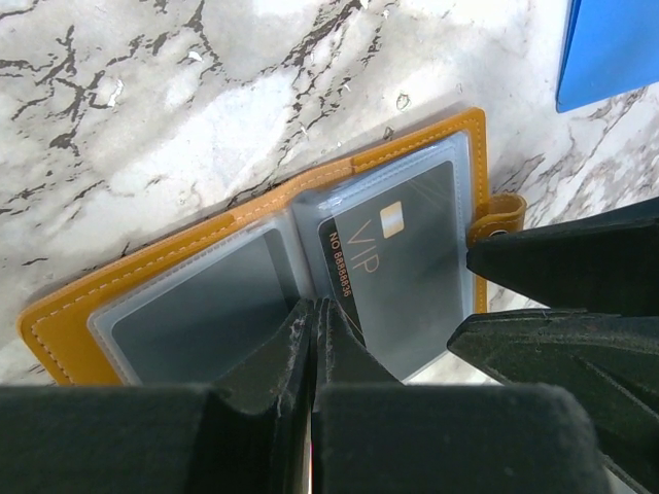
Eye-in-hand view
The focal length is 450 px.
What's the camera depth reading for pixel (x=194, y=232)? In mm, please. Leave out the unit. 124
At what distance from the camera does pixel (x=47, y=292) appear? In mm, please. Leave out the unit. 111
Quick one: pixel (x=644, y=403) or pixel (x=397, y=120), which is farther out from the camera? pixel (x=397, y=120)
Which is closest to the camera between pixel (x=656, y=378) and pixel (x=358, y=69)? pixel (x=656, y=378)
